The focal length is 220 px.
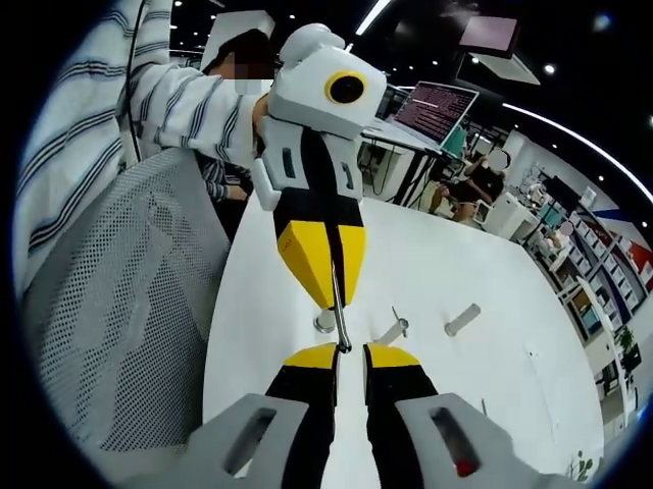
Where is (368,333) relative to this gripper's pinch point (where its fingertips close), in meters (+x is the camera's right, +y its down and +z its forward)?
(0.031, 0.046, 0.133)

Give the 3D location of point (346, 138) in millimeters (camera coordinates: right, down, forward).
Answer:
(4, -89, 158)

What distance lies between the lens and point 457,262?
45.7 cm

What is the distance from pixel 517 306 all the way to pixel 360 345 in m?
0.47

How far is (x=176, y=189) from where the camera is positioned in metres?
0.18

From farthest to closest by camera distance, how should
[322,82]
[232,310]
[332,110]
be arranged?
[232,310], [332,110], [322,82]

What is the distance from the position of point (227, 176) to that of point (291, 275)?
75.2cm

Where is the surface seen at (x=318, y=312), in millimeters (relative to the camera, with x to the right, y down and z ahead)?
(-28, 79, 262)

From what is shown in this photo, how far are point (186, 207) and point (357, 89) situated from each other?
0.724 ft

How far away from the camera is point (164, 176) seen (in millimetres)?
163

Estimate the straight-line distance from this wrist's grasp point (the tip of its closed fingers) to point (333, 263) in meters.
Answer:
0.05

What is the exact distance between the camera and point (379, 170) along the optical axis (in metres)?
2.21

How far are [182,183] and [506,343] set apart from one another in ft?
1.92

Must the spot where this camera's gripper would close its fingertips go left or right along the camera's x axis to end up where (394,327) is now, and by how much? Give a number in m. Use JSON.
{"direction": "right", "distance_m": 0.053}

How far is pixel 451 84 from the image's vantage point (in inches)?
19.36

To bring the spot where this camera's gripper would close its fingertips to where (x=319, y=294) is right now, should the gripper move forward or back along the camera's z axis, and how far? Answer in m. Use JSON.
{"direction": "back", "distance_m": 0.019}

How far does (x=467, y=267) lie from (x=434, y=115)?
19.01 inches

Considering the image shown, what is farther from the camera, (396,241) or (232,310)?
(396,241)

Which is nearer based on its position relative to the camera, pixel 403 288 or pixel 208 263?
pixel 208 263

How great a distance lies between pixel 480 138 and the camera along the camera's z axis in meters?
4.09

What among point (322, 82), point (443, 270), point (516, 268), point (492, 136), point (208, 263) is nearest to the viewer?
point (322, 82)

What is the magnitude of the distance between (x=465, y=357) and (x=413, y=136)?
0.66m

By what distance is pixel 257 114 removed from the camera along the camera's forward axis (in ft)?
0.50

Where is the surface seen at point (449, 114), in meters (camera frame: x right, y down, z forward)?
(0.324, -0.403, 0.496)

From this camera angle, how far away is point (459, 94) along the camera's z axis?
459 millimetres

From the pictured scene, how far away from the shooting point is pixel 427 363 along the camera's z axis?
24.4cm

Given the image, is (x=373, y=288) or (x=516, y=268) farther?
(x=516, y=268)
